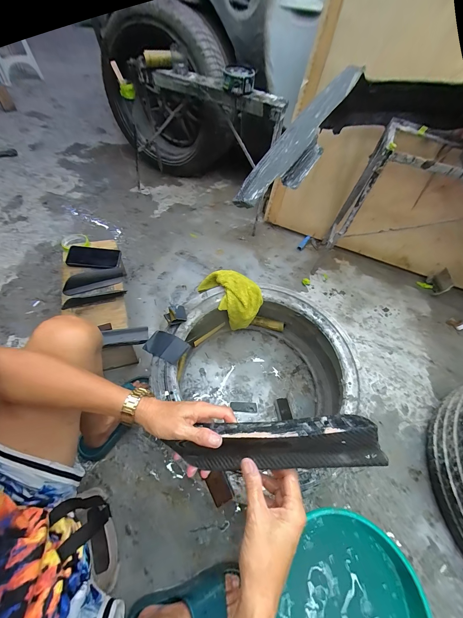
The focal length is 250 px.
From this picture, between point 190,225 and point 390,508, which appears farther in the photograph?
point 190,225

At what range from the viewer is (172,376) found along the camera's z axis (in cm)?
63.8

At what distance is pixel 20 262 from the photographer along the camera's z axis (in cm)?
100.8

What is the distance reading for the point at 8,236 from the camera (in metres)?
1.077

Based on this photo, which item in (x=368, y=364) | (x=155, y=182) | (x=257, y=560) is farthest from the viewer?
(x=155, y=182)

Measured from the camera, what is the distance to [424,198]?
39.48 inches

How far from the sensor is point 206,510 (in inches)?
25.90

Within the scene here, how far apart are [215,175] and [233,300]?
1155 mm

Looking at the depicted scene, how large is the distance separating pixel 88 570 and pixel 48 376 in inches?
12.13

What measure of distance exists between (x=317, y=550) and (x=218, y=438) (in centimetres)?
37.9

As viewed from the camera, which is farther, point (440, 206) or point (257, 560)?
point (440, 206)

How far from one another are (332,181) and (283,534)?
1.254 meters

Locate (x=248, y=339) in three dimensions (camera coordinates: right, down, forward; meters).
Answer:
(0.064, 0.118, 0.969)

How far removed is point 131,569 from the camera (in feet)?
1.917

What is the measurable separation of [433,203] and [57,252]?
153.9 cm

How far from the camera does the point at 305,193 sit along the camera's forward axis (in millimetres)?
1198

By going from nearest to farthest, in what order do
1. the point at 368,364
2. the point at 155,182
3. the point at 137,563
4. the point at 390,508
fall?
the point at 137,563, the point at 390,508, the point at 368,364, the point at 155,182

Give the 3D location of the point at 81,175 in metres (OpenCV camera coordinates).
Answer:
(-0.799, -0.712, 1.335)

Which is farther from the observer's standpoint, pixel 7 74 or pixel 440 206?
pixel 7 74

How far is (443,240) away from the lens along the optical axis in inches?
42.52

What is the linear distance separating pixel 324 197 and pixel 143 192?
944mm

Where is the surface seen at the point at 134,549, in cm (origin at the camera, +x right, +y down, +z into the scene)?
(-23.5, 58.0, 60.5)

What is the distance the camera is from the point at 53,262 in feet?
3.384
